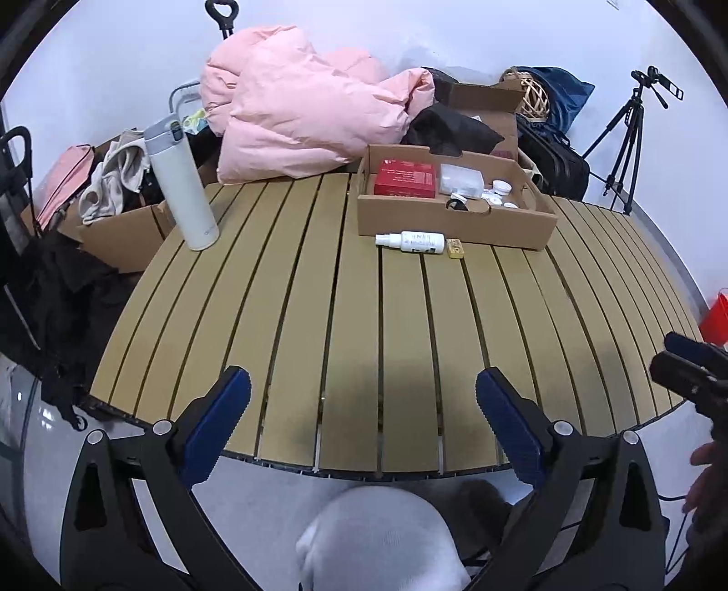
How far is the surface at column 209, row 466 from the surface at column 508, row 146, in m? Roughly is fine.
0.82 m.
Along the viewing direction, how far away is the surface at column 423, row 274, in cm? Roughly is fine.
37 cm.
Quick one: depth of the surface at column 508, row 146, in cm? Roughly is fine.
60 cm.
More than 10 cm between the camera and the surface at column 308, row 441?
Yes.
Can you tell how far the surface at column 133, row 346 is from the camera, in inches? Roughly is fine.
11 in.
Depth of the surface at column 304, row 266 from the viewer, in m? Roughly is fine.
0.37 m.
